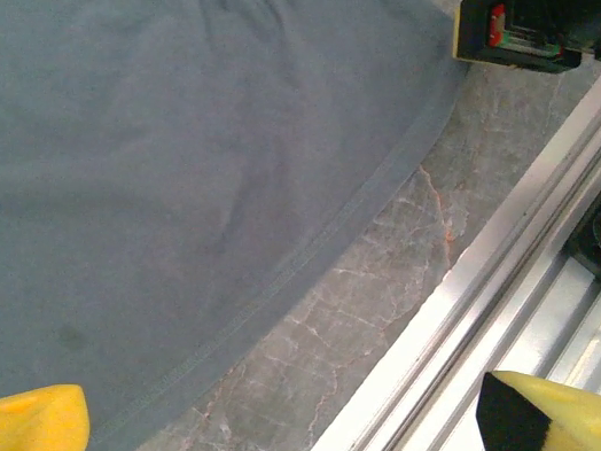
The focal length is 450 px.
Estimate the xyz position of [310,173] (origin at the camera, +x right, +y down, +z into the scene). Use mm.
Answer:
(6, -36, 313)

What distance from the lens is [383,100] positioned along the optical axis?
340 mm

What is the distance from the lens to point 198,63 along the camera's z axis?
32.4 cm

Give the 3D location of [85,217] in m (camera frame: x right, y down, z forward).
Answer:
(-0.137, -0.005, 0.280)

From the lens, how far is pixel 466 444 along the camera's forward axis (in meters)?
0.28

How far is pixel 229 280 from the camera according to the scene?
0.28 metres

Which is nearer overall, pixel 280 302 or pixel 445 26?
pixel 280 302

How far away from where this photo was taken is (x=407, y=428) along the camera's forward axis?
10.80 inches

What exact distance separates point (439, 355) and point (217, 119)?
21.5 centimetres

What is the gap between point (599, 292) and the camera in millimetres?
322

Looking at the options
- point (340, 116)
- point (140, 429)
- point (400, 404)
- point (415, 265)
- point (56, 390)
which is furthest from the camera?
point (340, 116)

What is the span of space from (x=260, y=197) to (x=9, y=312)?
6.64 inches

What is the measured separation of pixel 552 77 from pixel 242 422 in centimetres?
34.9

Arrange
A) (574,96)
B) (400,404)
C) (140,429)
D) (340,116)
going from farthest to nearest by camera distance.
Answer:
(574,96), (340,116), (400,404), (140,429)

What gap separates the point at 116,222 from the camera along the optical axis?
28.2 centimetres

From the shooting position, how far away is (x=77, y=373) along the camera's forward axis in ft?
0.83

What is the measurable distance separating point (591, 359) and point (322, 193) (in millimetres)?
209

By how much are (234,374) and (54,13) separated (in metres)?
0.29

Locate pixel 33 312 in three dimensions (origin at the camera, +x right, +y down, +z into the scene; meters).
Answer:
(-0.159, 0.052, 0.259)

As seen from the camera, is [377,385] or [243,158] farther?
[243,158]

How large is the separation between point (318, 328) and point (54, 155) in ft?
0.68

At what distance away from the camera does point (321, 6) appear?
356mm

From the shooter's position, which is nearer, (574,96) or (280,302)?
(280,302)
